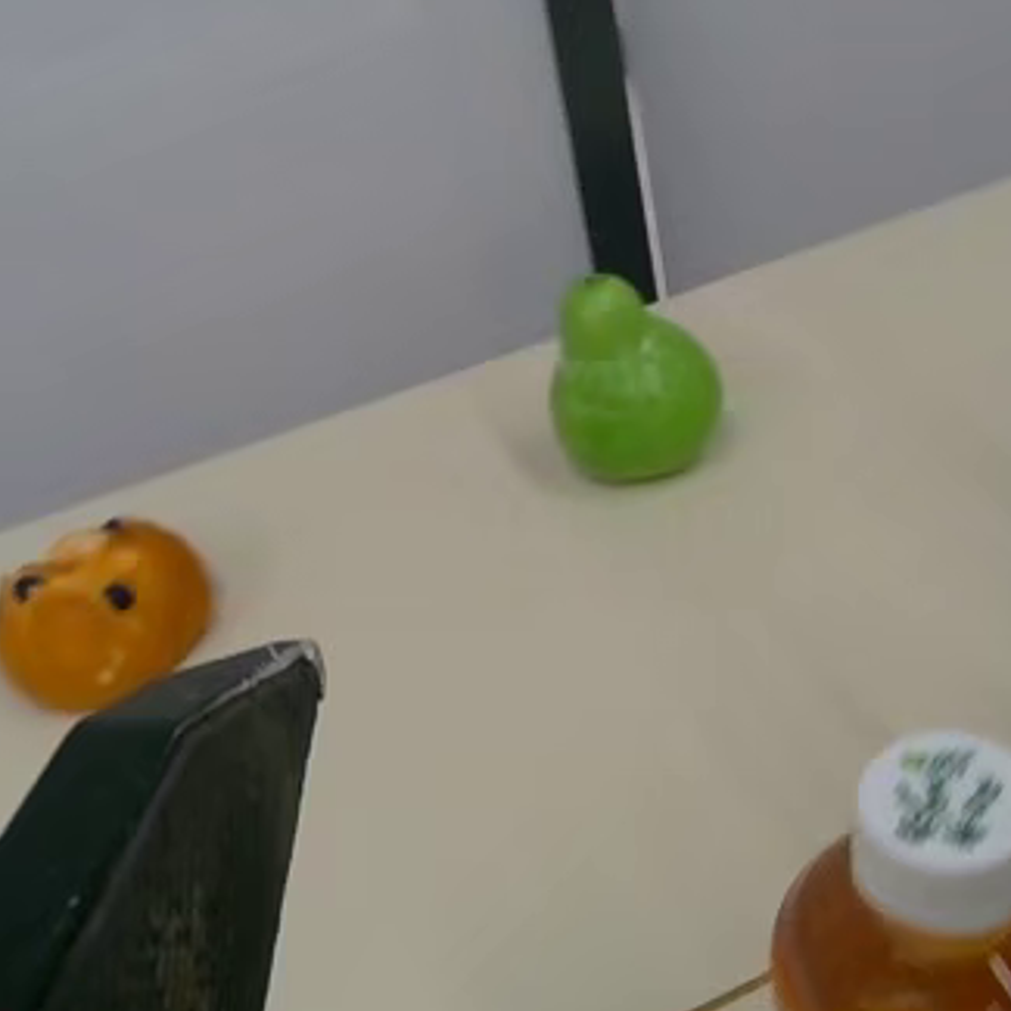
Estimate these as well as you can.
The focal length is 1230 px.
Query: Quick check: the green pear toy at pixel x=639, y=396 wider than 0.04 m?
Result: Yes
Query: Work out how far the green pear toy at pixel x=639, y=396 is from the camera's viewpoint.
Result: Looking through the camera, the green pear toy at pixel x=639, y=396 is about 51 cm away.
